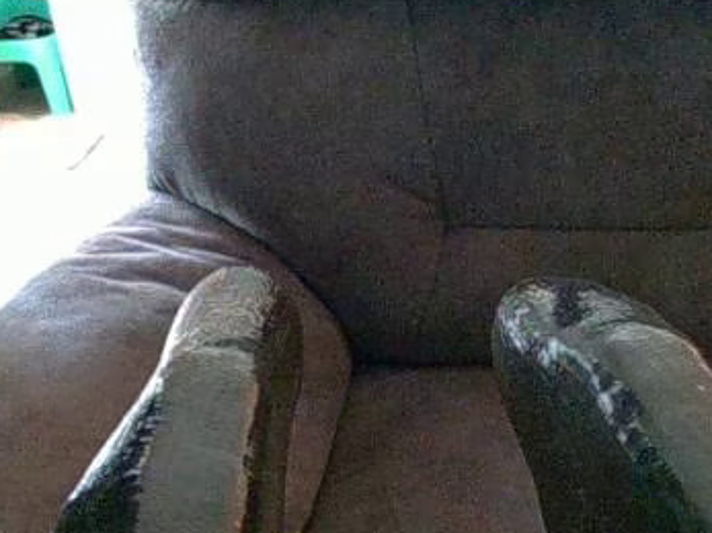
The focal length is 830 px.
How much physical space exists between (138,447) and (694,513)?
0.135 ft

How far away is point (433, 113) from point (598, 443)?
63.9 cm

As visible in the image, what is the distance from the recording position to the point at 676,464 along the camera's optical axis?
0.062m

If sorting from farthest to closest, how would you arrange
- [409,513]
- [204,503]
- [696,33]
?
[696,33]
[409,513]
[204,503]

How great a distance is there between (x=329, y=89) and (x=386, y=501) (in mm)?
339

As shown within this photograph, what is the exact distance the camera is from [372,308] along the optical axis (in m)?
0.729

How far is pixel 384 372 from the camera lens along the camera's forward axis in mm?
740

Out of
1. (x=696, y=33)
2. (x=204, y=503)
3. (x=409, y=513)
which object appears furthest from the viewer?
(x=696, y=33)

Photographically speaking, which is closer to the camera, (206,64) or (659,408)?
(659,408)

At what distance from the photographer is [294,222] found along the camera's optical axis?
720mm

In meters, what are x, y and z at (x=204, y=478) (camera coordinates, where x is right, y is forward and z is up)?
(-0.011, 0.059, -0.015)

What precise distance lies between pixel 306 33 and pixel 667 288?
0.368m

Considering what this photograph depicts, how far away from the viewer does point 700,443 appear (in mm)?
63

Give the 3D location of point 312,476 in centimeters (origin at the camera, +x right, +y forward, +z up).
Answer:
(-3.2, 60.2, -15.4)

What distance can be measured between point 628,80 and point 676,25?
0.182ft

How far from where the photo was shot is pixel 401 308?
0.726 meters

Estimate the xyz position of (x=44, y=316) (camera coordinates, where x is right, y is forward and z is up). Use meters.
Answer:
(-0.226, 0.583, -0.036)

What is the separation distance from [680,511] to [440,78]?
656 mm

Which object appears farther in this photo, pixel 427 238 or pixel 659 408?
pixel 427 238

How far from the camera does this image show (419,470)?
61.0cm

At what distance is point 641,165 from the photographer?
68.7 cm

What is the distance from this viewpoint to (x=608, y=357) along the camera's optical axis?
7.3 centimetres
